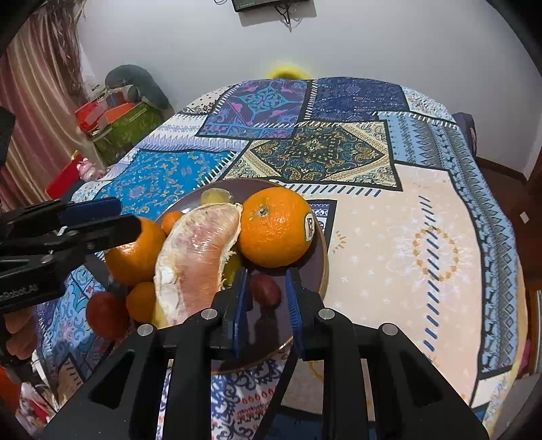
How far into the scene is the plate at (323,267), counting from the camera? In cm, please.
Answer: Somewhere near 14.7 cm.
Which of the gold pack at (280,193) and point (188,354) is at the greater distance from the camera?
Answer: I can't spot any gold pack.
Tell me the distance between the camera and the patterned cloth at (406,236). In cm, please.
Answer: The patterned cloth at (406,236) sits about 16.0 cm away.
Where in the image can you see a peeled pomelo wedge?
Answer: (196,257)
